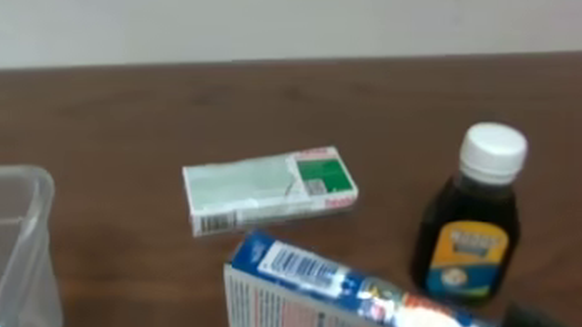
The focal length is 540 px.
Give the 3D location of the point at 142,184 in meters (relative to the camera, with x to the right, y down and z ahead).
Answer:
(-0.117, 0.016, 0.418)

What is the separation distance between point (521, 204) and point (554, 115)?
16.2 centimetres

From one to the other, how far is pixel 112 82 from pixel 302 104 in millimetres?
202

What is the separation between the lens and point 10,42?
0.55 meters

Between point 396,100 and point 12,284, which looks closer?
point 12,284

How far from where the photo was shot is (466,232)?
0.31m

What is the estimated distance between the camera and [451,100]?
1.847ft

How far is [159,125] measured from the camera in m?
0.49

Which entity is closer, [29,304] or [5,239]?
[29,304]

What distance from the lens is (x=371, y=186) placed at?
0.44 meters

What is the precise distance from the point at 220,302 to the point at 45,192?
0.422 feet

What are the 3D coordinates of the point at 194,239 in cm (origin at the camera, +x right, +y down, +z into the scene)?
(-6.7, 5.2, 37.1)

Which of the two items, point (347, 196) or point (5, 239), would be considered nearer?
point (5, 239)

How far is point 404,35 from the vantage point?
2.062ft

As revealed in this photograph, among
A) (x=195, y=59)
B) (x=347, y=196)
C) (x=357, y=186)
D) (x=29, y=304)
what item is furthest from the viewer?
(x=195, y=59)

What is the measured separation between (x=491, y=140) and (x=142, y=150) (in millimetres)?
283

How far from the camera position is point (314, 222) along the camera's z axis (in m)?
0.40

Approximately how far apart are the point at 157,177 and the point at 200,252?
92 mm

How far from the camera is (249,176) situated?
0.39m

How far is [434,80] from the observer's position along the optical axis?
599 mm

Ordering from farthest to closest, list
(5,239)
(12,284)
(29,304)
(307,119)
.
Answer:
(307,119) → (5,239) → (29,304) → (12,284)

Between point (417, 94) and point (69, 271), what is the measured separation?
1.259ft

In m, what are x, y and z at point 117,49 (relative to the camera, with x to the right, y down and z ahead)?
(-0.189, -0.125, 0.570)
